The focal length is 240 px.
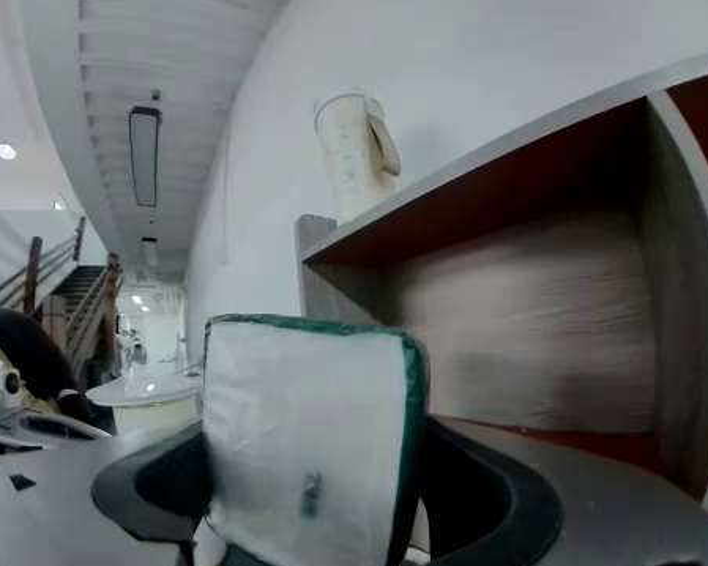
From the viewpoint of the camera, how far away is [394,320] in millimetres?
322

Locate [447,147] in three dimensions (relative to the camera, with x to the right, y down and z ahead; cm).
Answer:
(11.3, -16.2, 26.1)

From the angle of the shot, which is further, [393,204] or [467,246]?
[467,246]

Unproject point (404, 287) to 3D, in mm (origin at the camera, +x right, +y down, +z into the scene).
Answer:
(67, 6, 314)

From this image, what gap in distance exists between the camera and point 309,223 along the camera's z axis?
0.944 ft

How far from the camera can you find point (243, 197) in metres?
0.93

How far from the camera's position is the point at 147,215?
2320 mm

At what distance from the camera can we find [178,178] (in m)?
1.96

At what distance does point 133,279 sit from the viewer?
3226 mm

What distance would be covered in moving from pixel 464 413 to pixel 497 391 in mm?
48

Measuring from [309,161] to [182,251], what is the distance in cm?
399.1

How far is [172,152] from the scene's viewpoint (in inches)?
63.84

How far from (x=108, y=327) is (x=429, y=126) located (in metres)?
4.33

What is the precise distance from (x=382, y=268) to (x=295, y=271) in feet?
0.87

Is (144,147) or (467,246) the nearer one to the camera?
(467,246)

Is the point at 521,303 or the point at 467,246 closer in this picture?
the point at 521,303

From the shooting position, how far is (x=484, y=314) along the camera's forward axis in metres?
0.24

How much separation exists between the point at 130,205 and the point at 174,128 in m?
1.37

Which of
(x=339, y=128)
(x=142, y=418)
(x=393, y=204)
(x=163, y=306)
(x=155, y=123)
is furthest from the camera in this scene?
(x=163, y=306)

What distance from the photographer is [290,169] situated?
58.3cm

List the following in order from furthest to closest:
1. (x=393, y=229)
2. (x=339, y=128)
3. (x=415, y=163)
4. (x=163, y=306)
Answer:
(x=163, y=306)
(x=415, y=163)
(x=339, y=128)
(x=393, y=229)

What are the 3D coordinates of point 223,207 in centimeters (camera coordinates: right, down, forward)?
(-75.7, -45.7, 124.6)

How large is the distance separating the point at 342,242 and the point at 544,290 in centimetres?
19.4
